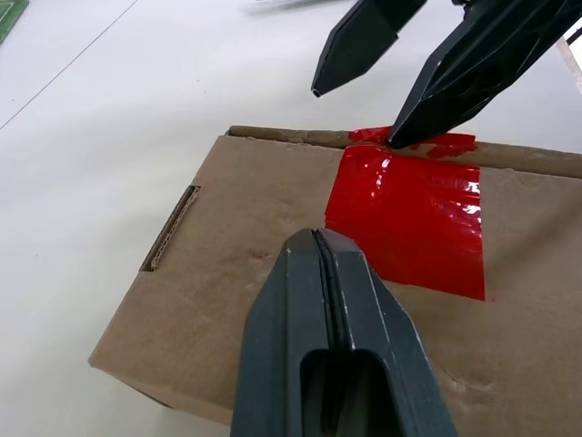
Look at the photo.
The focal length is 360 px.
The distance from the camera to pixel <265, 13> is 34.4cm.
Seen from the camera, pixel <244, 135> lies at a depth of 14.7cm.
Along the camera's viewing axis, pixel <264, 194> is 12.4cm out.
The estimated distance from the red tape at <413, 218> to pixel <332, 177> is 3.1cm.
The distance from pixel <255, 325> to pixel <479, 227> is 7.9cm.
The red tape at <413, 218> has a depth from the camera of 11.2cm.
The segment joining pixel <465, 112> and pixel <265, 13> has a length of 28.8cm.
